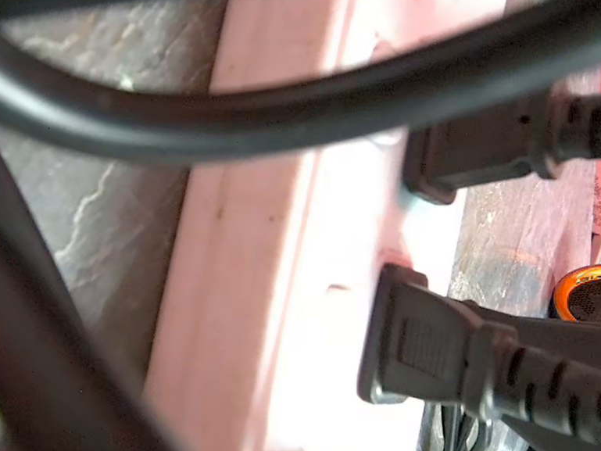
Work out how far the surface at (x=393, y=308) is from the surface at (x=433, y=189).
The estimated distance from the surface at (x=433, y=189) to the surface at (x=393, y=308) is 3cm.
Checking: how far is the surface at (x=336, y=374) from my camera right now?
Looking through the camera, the surface at (x=336, y=374) is about 12cm away.
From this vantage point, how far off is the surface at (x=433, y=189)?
The surface at (x=433, y=189) sits 14cm from the camera.
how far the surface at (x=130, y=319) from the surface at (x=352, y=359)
A straight line from the surface at (x=130, y=319) to the surface at (x=352, y=359) would be 5cm long.
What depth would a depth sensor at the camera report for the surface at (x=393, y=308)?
The estimated depth of the surface at (x=393, y=308) from the camera is 13cm.
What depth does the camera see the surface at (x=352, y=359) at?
The surface at (x=352, y=359) is at a depth of 12cm.
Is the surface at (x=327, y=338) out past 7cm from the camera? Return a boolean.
true
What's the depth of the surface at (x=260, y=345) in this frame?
In this image, the depth of the surface at (x=260, y=345) is roughly 10cm.
